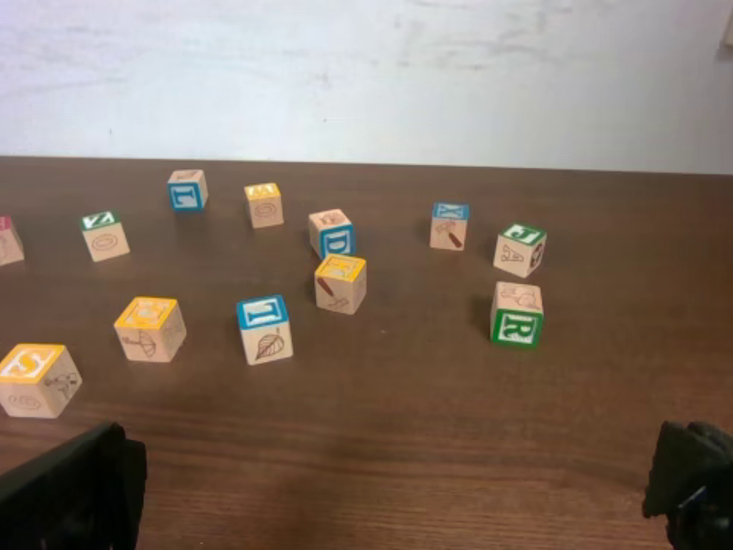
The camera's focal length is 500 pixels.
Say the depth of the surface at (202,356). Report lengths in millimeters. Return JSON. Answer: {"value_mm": 332}
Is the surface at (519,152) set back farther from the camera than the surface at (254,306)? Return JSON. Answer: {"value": true}
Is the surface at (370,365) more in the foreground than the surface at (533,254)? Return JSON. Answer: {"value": true}
